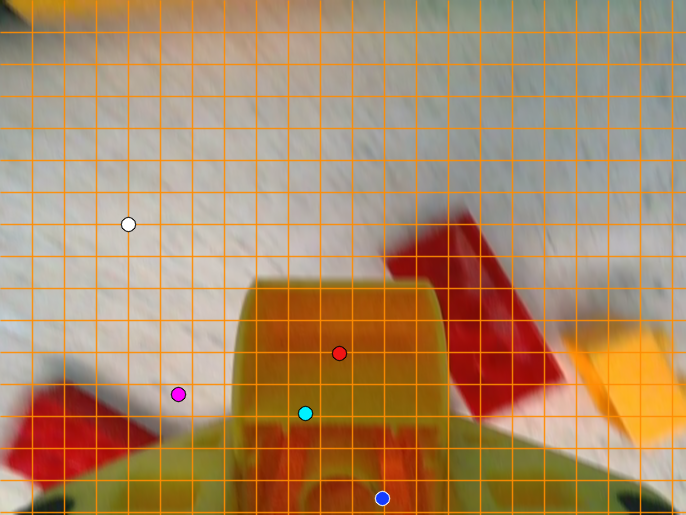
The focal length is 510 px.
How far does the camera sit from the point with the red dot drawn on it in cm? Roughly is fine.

8 centimeters

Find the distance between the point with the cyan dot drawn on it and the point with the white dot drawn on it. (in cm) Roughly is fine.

16 centimeters

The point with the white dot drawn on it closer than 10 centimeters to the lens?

nope

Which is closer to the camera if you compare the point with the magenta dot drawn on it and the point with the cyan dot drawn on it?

the point with the cyan dot drawn on it

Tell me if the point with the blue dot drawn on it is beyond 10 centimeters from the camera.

nope

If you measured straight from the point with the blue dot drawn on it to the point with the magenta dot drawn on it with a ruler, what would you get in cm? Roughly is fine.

15 centimeters

